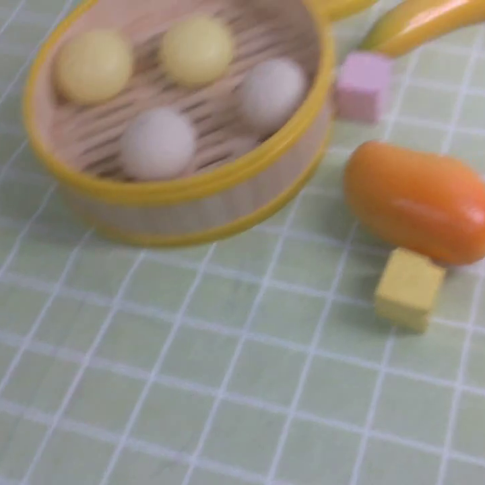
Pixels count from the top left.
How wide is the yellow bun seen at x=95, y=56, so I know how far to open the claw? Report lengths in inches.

That'd be about 2.3 inches.

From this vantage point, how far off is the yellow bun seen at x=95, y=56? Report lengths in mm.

Approximately 464 millimeters.

